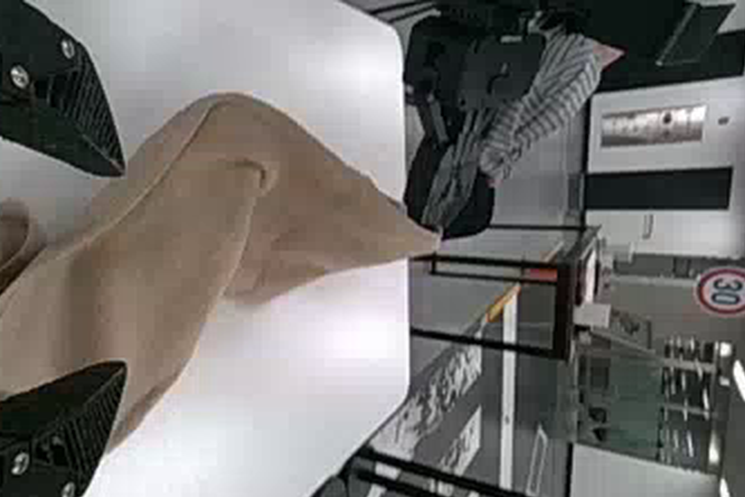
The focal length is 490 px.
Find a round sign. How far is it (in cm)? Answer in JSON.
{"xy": [728, 294], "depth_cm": 441.1}
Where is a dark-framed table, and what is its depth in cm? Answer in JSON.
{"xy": [564, 307], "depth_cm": 162.5}
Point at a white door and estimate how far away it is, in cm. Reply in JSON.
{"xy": [647, 247], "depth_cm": 803.1}
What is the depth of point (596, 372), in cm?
905.7
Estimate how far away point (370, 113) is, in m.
0.67
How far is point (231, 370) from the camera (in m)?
0.48
